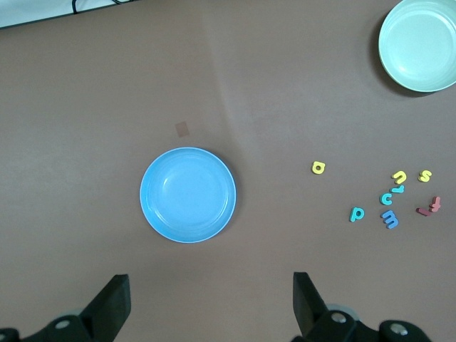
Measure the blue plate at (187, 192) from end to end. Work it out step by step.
Physical size ≈ 19.6 cm
Edge pixels: (187, 147), (187, 242)
Apparent size = 242 - 147 = 95 px
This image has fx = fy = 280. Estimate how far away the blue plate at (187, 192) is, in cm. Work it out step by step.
Distance = focal length * physical size / apparent size = 280 * 19.6 / 95 = 57.8 cm
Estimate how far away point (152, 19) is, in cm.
57.4
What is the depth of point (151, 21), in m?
0.574
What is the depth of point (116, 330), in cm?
13.3
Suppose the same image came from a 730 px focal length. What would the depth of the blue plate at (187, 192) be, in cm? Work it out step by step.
Distance = focal length * physical size / apparent size = 730 * 19.6 / 95 = 150.6 cm
